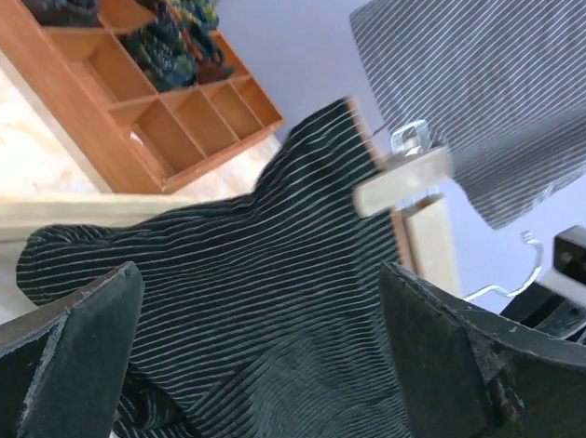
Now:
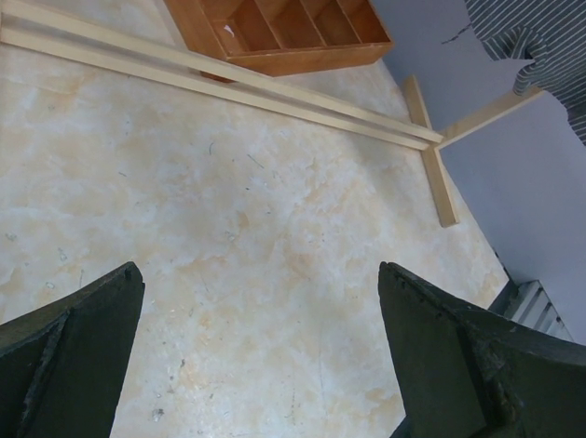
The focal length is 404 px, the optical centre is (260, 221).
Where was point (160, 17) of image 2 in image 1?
[58, 140]
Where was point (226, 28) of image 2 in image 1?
[133, 136]
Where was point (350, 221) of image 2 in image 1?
hidden
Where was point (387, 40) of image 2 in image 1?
[279, 117]
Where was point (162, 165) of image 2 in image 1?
hidden
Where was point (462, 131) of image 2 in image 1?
hidden
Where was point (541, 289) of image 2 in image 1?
hidden
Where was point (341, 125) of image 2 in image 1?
hidden
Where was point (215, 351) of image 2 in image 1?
out of view
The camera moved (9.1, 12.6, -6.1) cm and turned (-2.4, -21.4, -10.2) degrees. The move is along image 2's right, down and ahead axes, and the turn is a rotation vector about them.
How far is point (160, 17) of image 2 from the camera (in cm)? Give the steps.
Match in image 1: (58, 140)
Lens distortion: small
With the camera's turn undone = (58, 140) rotated by (2.4, 21.4, 10.2) degrees = (239, 112)
Disparity in y = 112 - 17 = 95 px
Pixels from centre = 112 - 221 = -109 px
Depth = (focal length · move down - pixels from centre · move ahead) / disparity = (404 · 12.6 - (-109) · (-6.1)) / 95 = (5090.4 - 664.9) / 95 = 4425.5 / 95 = 46.6 cm
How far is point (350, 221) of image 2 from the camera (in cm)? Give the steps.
Match in image 1: hidden, so can't triangulate
Depth ≈ 50.6 cm
